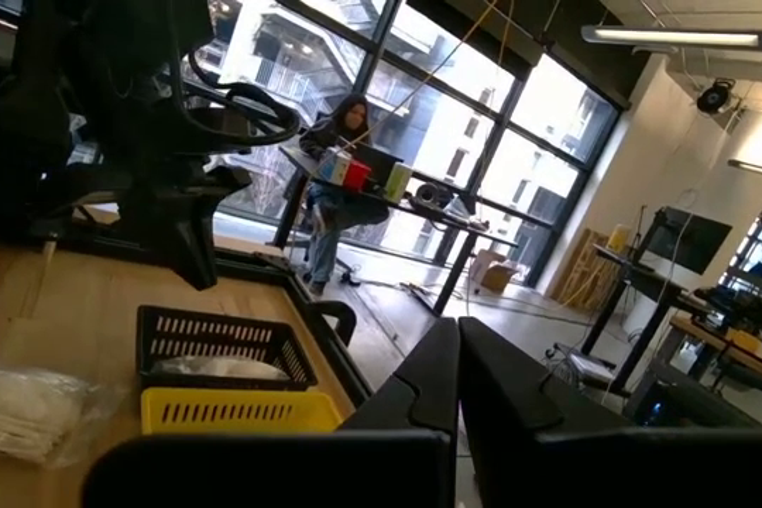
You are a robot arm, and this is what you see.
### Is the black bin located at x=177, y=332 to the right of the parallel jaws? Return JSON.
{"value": false}

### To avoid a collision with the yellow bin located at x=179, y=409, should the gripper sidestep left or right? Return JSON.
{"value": "right"}

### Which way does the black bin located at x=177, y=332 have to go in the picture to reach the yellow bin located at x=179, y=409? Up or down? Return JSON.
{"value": "down"}

